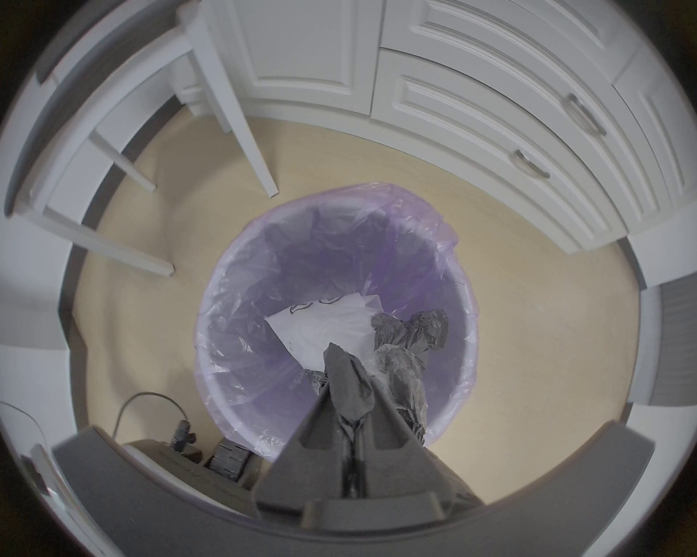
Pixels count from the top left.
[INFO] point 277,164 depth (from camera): 44 cm
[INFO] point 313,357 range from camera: 13 cm
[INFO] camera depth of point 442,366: 15 cm
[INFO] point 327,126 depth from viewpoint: 46 cm
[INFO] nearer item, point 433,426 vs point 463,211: point 433,426
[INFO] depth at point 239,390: 13 cm
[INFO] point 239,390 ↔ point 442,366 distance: 18 cm
